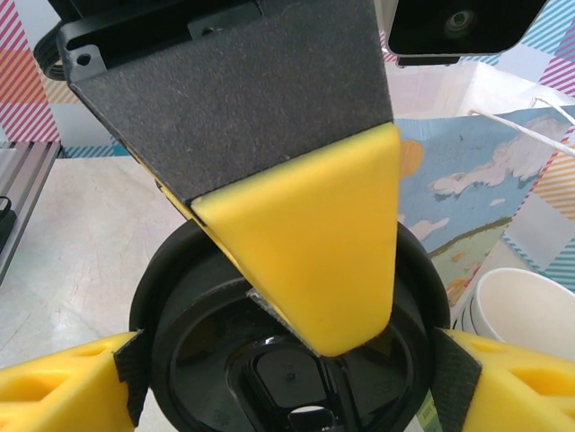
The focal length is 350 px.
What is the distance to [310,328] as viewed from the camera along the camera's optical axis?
0.06m

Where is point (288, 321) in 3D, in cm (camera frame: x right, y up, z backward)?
(0.1, -1.9, -6.3)

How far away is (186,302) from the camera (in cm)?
8.2

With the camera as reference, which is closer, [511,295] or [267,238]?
[267,238]

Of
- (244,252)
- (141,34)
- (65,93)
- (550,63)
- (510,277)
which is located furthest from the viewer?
(65,93)

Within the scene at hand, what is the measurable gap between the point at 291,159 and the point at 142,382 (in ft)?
0.24

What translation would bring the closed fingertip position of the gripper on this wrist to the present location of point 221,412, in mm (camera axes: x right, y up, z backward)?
(-19, -19, -5)

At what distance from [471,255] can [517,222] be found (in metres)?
0.27

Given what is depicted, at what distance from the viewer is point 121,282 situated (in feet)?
1.41

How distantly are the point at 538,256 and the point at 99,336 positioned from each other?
618 mm

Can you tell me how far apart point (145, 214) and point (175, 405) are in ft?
1.55

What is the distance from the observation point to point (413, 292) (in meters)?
0.09

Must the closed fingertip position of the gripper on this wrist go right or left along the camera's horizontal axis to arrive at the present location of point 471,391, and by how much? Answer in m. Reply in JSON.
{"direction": "right", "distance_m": 0.037}

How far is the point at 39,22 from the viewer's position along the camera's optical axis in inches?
20.85

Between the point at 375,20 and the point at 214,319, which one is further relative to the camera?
the point at 214,319

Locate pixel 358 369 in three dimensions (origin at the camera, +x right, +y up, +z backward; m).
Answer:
(0.020, -0.040, -0.092)

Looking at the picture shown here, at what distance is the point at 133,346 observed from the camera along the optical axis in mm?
84

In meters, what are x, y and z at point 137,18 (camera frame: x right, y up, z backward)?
(-0.031, 0.042, -0.075)

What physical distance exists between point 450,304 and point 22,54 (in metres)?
0.73

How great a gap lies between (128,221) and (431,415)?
1.454 feet

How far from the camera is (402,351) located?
0.09 meters

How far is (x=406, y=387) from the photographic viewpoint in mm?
93

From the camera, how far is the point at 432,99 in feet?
1.22

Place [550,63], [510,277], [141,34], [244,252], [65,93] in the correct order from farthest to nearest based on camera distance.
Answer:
[65,93], [550,63], [510,277], [141,34], [244,252]

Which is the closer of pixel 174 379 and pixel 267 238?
pixel 267 238

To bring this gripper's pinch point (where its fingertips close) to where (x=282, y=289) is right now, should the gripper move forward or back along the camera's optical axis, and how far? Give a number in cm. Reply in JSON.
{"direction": "back", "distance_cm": 3.4}

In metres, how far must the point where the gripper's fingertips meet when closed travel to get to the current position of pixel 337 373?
0.01
